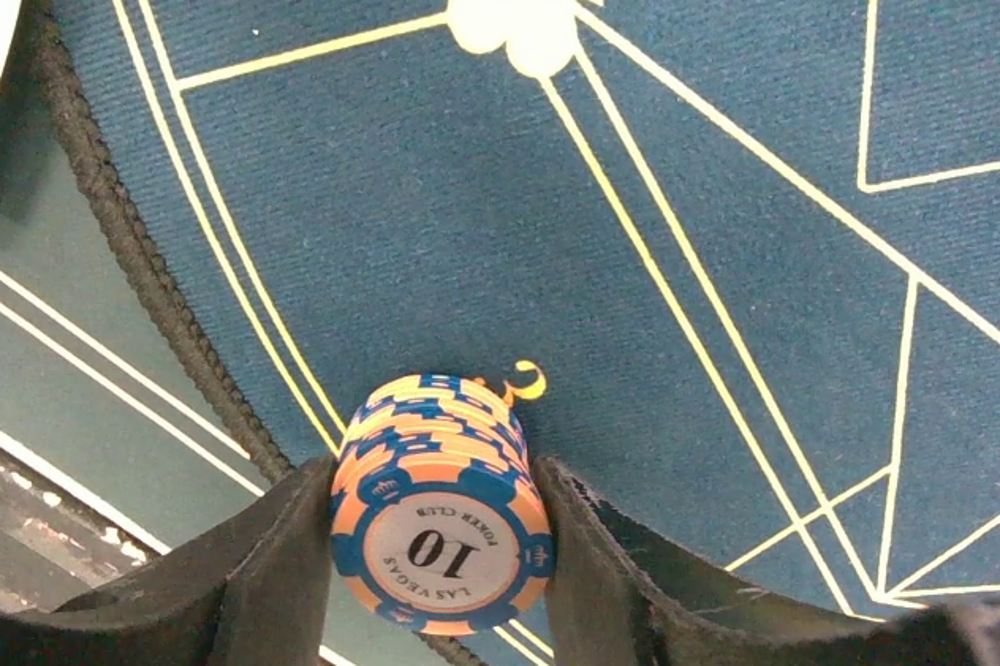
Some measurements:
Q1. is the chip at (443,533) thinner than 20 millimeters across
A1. No

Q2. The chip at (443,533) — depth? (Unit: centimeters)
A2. 12.0 centimeters

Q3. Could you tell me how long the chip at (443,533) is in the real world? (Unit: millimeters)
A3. 51 millimeters

